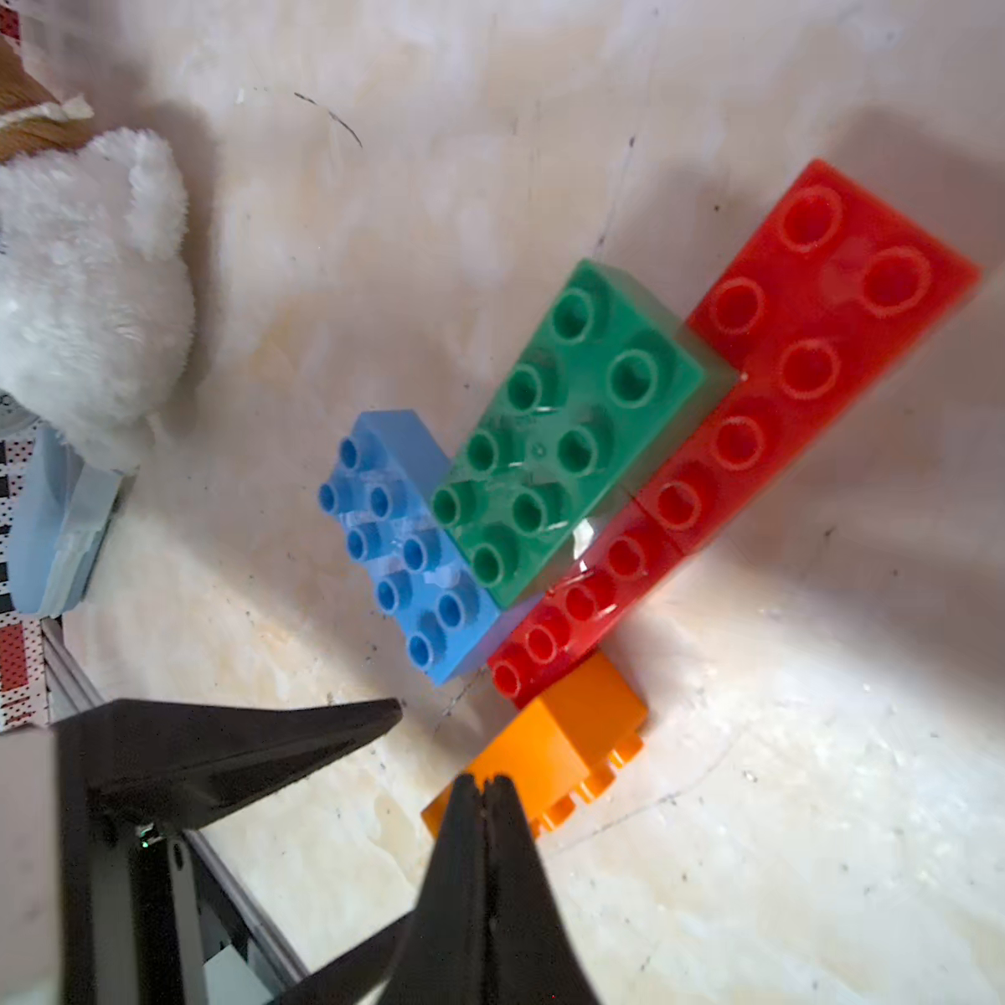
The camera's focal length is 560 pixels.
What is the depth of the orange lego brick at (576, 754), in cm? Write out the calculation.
Actual size ≈ 2.6 cm
Edges: (526, 704), (608, 786)
Apparent size = √((608 - 526)² + (786 - 704)²) = 116 px
Depth = focal length × actual size / apparent size = 560 × 2.6 / 116 = 12.6 cm
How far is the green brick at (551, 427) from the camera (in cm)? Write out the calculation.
Actual size ≈ 3.2 cm
Edges: (503, 383), (627, 497)
Apparent size = √((627 - 503)² + (497 - 383)²) = 168 px
Depth = focal length × actual size / apparent size = 560 × 3.2 / 168 = 10.7 cm
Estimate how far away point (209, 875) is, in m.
0.35
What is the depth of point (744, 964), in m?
0.14
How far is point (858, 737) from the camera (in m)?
0.12
